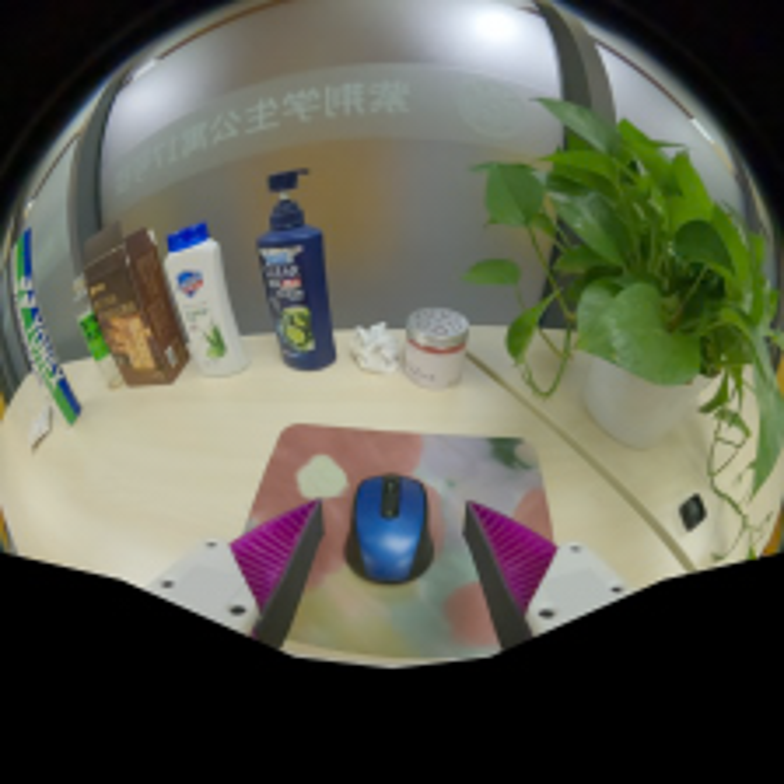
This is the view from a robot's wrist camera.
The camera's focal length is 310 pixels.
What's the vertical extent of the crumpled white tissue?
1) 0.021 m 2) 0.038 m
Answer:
2
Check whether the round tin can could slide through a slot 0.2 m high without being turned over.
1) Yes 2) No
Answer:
1
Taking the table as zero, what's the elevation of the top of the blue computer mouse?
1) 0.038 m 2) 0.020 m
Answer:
1
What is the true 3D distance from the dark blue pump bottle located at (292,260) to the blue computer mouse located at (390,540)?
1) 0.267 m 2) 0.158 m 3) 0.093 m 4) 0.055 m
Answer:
1
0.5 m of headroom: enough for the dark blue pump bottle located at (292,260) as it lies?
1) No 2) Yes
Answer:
2
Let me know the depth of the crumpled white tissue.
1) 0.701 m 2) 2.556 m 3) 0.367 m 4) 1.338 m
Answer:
3
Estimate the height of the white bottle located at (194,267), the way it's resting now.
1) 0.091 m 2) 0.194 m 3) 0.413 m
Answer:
2
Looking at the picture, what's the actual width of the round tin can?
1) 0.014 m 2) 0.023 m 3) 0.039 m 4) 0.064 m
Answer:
4
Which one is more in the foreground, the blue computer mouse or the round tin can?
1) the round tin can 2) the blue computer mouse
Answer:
2
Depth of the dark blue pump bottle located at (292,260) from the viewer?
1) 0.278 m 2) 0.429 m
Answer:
1
